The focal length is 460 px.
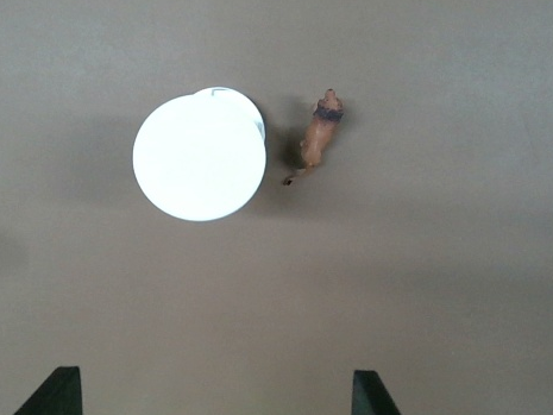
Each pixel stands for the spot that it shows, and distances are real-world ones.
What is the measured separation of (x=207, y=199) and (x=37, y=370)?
0.485 meters

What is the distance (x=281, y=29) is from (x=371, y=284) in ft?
1.199

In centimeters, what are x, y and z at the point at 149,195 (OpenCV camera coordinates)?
(-11.0, -1.0, 39.2)

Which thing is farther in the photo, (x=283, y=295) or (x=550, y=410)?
(x=550, y=410)

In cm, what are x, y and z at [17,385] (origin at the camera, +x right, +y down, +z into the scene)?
(-40.2, 27.6, 67.6)

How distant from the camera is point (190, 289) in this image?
0.653 m

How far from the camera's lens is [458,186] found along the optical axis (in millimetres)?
636

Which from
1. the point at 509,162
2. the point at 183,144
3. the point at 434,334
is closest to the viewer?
the point at 183,144

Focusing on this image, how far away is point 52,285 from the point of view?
2.123 ft

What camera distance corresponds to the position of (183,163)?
0.397 metres

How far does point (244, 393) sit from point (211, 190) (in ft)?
1.353

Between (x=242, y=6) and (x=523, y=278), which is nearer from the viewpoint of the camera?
(x=242, y=6)

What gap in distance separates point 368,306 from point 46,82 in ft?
1.761

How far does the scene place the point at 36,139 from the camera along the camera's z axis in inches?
23.96

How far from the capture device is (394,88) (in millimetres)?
611

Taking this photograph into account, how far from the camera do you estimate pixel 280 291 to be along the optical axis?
2.156 ft

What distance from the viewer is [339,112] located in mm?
544

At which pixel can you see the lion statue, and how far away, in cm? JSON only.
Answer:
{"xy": [319, 137], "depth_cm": 56.3}
